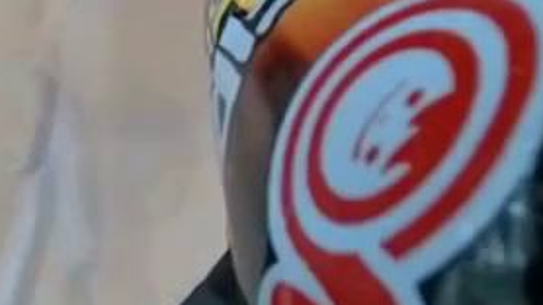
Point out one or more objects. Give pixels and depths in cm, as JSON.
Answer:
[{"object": "dark packet", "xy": [450, 131], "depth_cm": 6.0}]

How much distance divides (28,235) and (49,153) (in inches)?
1.93

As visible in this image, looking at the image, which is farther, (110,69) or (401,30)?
(110,69)

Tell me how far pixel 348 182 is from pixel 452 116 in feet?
0.04

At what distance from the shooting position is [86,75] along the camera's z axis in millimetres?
383

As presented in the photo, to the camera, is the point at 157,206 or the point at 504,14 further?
the point at 157,206

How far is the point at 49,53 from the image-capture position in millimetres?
389

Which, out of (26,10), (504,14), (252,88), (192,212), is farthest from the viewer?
(26,10)

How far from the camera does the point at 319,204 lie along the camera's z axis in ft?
0.23

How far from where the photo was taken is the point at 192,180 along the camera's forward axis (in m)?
0.35

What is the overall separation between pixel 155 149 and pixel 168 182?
0.074 ft

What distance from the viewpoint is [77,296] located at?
0.33 metres

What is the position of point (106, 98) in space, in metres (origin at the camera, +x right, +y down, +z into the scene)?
(-0.099, -0.032, 0.377)

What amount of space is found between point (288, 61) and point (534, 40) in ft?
0.10

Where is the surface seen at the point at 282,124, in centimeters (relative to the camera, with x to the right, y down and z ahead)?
(0.1, -0.4, 7.7)

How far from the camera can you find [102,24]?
39.8 centimetres

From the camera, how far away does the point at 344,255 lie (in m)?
0.07

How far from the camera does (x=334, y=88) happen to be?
72mm
